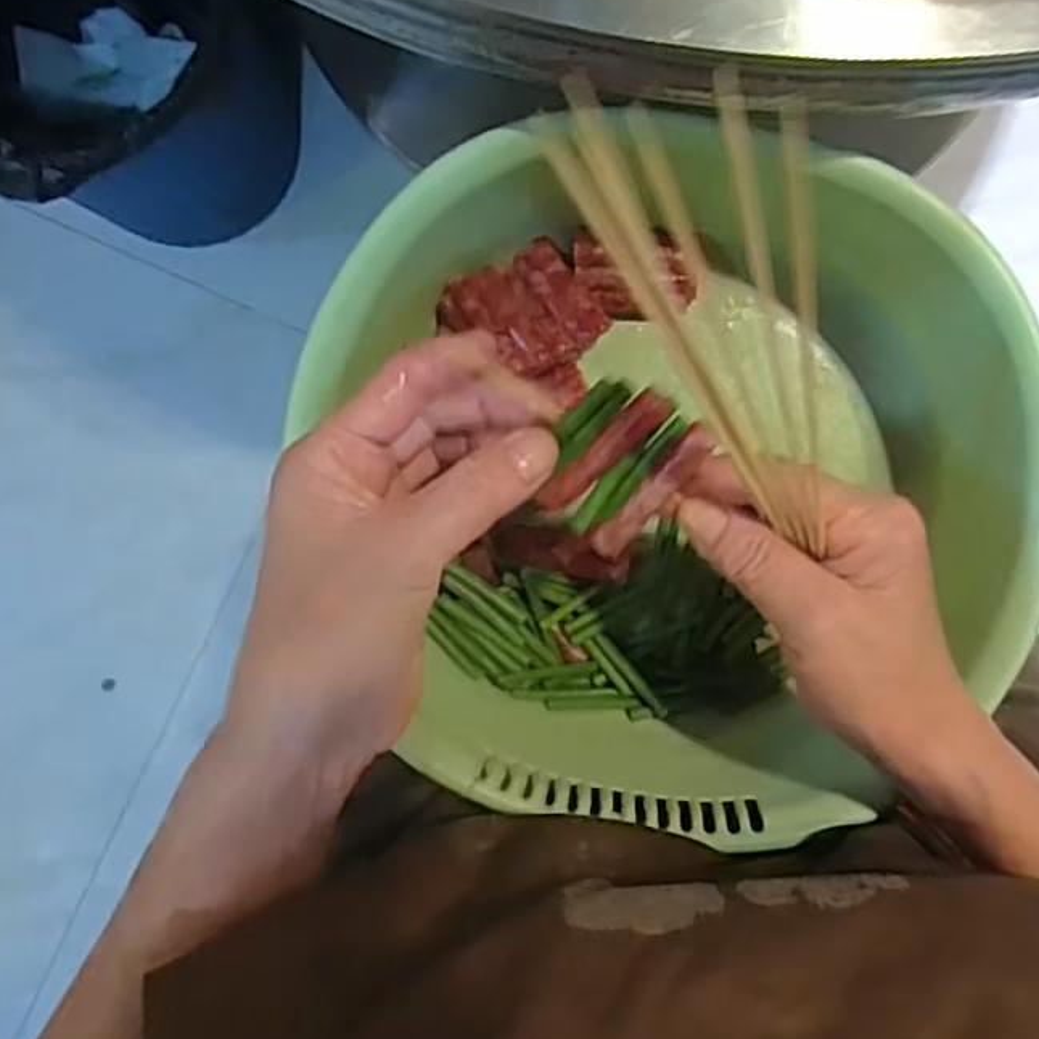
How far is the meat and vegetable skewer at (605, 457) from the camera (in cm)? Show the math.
Endpoints: (690, 423), (562, 570)
Physical size ≈ 6.4 cm
Size in the image = √((690 − 562)² + (570 − 423)²) = 195 px
Focal length ≈ 930 px
Distance from the camera = focal length × physical size ÷ size in the image = 930 × 6.4 ÷ 195 = 30.5 cm
